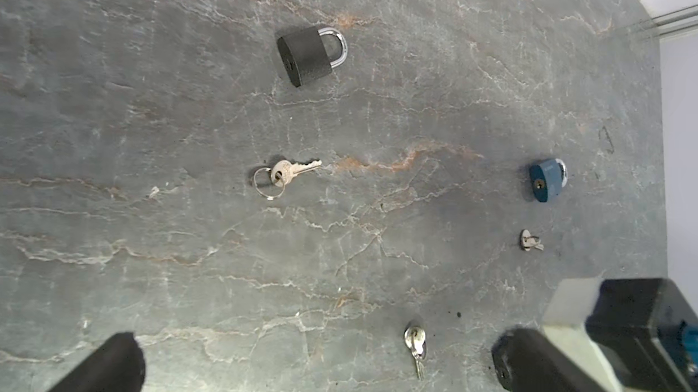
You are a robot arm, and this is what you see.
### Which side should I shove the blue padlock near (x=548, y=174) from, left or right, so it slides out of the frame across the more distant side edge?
right

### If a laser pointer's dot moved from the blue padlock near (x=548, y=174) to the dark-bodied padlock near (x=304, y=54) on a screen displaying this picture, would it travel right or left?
left

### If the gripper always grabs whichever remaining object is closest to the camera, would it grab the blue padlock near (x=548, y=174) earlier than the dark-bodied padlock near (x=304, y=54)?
no

